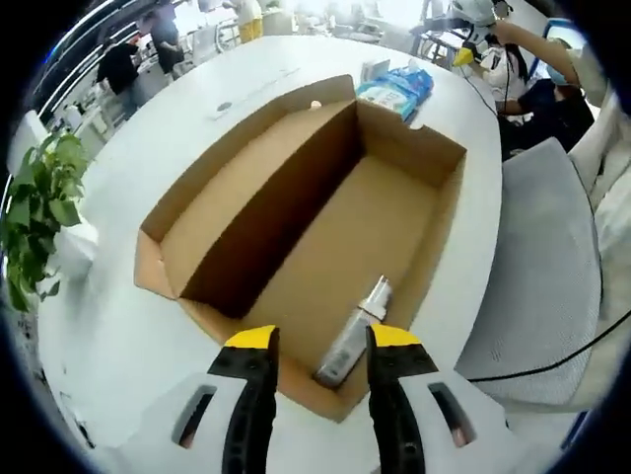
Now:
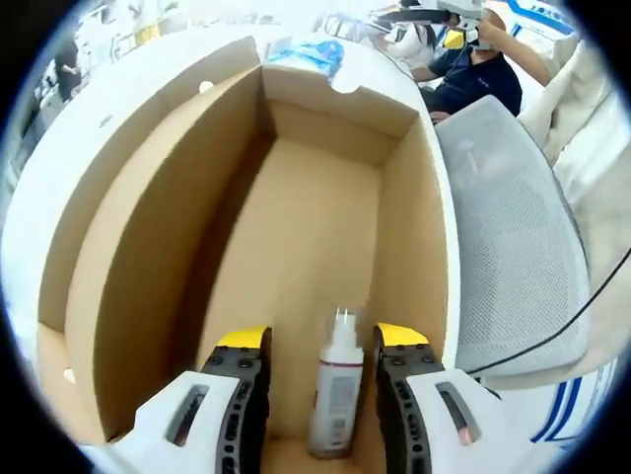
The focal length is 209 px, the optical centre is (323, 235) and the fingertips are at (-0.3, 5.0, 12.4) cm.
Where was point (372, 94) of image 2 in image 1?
[431, 132]
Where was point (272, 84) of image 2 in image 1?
[363, 114]
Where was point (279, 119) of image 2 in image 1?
[368, 138]
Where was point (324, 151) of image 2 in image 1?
[398, 170]
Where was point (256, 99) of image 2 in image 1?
[351, 123]
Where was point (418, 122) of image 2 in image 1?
[463, 159]
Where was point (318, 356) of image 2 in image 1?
[356, 303]
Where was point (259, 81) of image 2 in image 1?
[354, 111]
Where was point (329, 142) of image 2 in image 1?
[401, 164]
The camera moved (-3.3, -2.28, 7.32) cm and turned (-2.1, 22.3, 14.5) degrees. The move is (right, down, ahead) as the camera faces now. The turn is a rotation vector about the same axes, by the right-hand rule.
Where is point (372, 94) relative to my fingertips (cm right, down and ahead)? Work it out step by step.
Match in image 1: (431, 132)
Lens distortion: too large to triangulate
Estimated depth ≈ 14.8 cm
Right of the camera ≈ 4.3 cm
Down from the camera ≈ -12.2 cm
From the fingertips = (right, down, depth) - fingertips = (4.3, -12.2, 14.8) - (-0.3, 5.0, 12.4) = (4.6, -17.2, 2.4) cm
Between the fingers? no
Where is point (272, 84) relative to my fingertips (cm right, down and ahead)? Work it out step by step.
Match in image 1: (363, 114)
Lens distortion: too large to triangulate
Estimated depth ≈ 15.0 cm
Right of the camera ≈ -4.6 cm
Down from the camera ≈ -13.7 cm
From the fingertips = (right, down, depth) - fingertips = (-4.6, -13.7, 15.0) - (-0.3, 5.0, 12.4) = (-4.3, -18.7, 2.6) cm
Between the fingers? no
